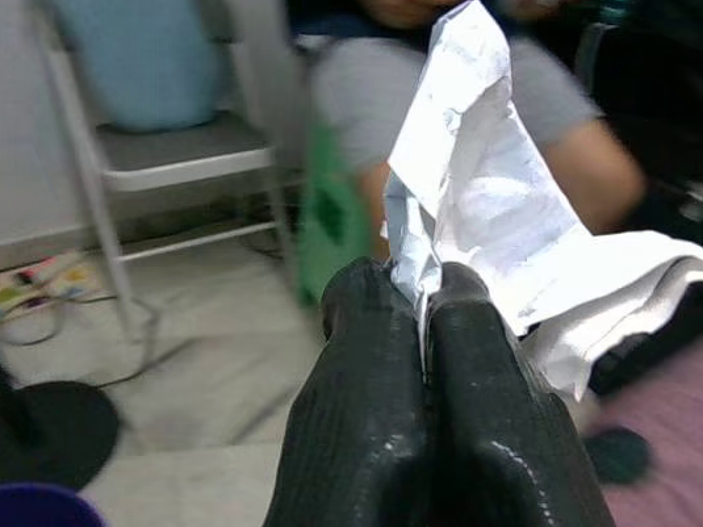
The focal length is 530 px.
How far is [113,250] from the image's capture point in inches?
45.56

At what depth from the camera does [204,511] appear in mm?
875

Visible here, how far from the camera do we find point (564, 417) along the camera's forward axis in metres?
0.062

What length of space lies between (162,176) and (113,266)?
0.251 metres

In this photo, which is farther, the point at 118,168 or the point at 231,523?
the point at 118,168

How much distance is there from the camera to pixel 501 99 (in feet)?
0.349

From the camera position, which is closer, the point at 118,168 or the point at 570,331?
the point at 570,331

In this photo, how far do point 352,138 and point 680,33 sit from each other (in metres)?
0.581

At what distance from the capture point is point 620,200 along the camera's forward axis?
82.5cm

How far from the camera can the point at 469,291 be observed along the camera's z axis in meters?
0.077

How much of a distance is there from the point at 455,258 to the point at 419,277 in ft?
0.152

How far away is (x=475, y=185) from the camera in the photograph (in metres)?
0.123

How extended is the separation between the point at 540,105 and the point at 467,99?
80.7cm

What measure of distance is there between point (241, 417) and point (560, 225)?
97.6cm

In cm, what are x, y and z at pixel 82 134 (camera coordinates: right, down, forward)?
(-55.9, -26.7, 112.3)

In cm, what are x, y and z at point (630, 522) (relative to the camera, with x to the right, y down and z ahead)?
(21.8, 20.3, 41.1)

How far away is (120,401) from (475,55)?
1092 millimetres

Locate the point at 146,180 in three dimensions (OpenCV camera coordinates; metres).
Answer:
(-0.392, -0.157, 1.031)

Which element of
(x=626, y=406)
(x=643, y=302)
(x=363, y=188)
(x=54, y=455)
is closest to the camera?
(x=643, y=302)

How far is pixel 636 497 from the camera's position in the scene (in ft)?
1.415

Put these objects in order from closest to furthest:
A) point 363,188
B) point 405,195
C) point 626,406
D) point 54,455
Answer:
point 405,195
point 626,406
point 363,188
point 54,455

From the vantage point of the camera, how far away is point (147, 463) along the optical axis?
93.7 cm

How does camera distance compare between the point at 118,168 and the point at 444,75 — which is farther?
the point at 118,168
